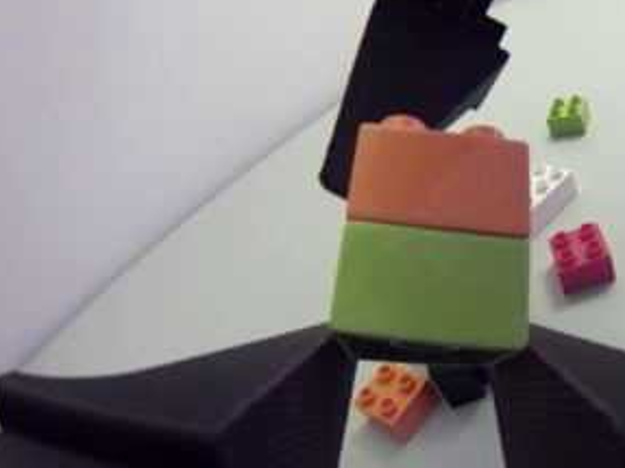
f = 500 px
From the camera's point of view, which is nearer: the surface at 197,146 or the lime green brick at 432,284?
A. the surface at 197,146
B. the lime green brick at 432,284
B

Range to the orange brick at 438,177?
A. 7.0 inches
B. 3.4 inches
B

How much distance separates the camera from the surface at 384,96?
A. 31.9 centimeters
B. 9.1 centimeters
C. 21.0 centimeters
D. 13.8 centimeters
D

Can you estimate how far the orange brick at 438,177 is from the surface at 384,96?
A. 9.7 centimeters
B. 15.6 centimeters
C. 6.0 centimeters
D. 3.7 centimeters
C

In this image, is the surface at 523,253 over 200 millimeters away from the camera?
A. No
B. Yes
A

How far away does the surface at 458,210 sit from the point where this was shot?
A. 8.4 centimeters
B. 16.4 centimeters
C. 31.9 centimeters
A

